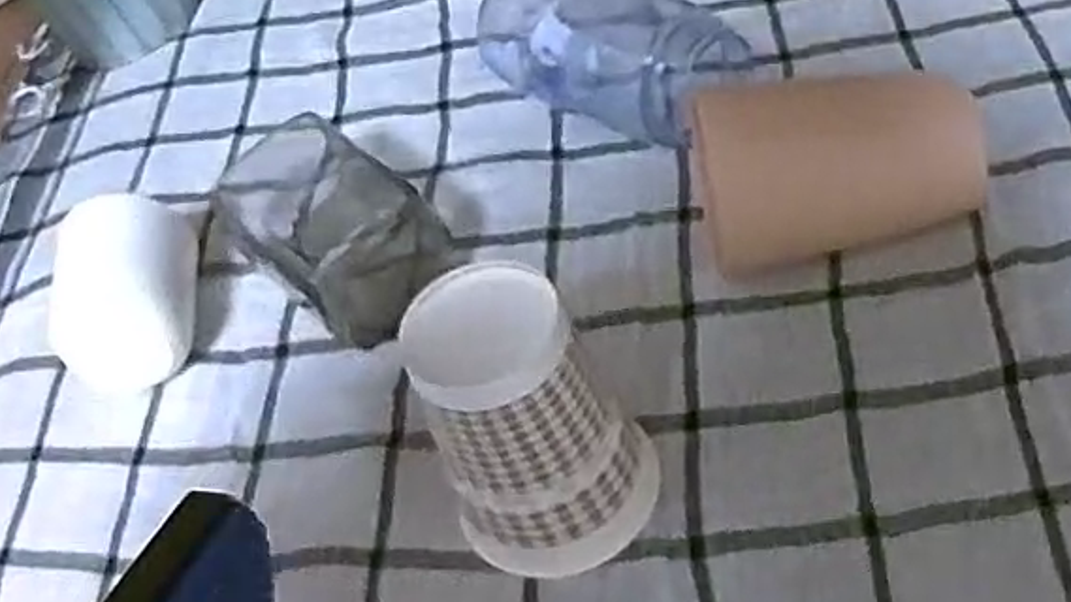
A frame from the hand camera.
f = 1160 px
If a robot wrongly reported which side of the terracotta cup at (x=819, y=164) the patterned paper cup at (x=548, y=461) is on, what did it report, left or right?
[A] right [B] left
[A]
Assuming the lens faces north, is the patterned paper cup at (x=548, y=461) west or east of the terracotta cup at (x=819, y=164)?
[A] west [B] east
[A]
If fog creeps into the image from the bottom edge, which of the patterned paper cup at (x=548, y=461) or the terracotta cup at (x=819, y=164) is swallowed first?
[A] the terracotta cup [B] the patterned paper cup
[B]
